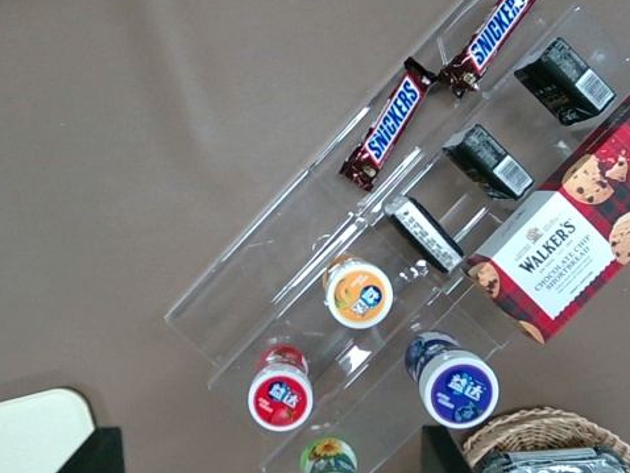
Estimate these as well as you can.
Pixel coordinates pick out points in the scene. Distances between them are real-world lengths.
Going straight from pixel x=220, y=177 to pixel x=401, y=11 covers 26 cm.
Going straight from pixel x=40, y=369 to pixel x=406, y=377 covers 40 cm.
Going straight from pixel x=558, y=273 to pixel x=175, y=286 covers 38 cm.
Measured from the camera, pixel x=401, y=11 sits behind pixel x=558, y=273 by 17 cm.
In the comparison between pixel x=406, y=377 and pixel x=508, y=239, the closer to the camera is pixel x=508, y=239.
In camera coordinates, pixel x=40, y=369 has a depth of 57 cm.
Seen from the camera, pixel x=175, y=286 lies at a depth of 57 cm.
